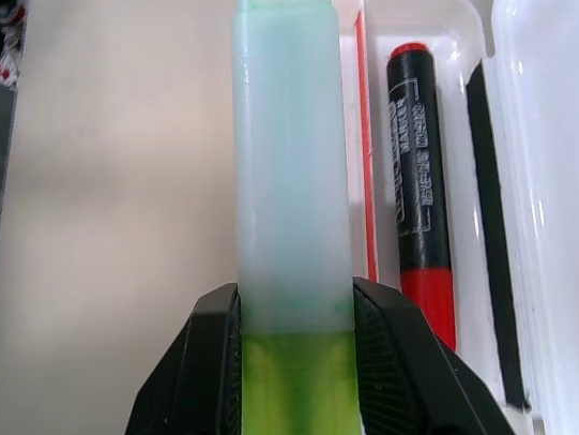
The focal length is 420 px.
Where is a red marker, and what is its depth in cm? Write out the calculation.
Location: (414, 128)
Edge pixels: (396, 199), (444, 195)
Apparent size = √((444 - 396)² + (199 - 195)²) = 48 px
Physical size ≈ 1.7 cm
Depth = focal length · physical size / apparent size = 420 · 1.7 / 48 = 14.9 cm
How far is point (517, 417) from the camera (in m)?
0.140
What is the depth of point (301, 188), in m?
0.089
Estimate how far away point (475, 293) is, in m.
0.155
